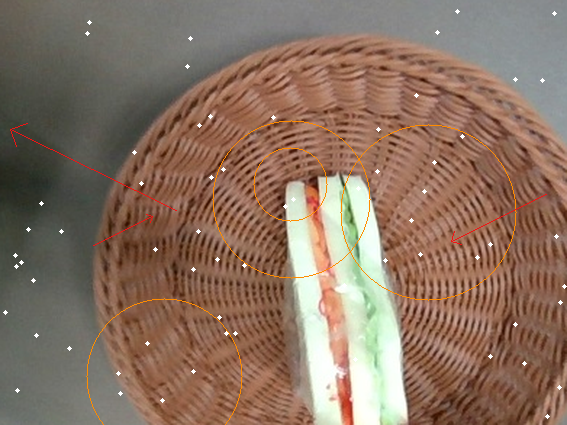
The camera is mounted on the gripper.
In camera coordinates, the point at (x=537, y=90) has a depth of 13.5 in.
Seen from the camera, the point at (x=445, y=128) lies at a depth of 12.9 in.
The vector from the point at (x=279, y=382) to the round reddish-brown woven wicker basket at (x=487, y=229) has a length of 6.6 in.
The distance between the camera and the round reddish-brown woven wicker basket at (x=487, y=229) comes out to 13.6 in.
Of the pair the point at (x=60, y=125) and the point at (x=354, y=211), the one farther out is the point at (x=60, y=125).
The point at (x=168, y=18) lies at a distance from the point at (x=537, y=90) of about 8.9 in.
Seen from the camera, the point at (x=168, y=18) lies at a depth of 14.0 in.
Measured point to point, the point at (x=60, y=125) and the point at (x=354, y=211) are 8.0 in apart.
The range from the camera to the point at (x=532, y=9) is 13.2 in.
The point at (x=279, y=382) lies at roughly 14.7 in from the camera.
